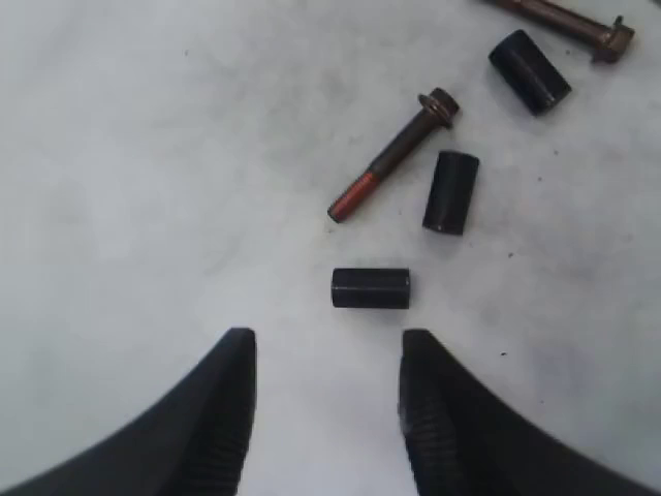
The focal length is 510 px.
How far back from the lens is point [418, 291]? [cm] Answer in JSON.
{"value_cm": 22.4}

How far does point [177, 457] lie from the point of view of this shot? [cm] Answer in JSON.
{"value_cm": 6.7}

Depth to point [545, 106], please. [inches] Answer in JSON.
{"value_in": 8.2}

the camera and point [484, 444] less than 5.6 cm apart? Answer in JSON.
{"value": false}

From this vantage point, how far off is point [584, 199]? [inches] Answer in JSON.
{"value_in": 8.5}

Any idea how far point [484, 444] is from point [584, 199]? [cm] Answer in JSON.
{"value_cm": 17.1}

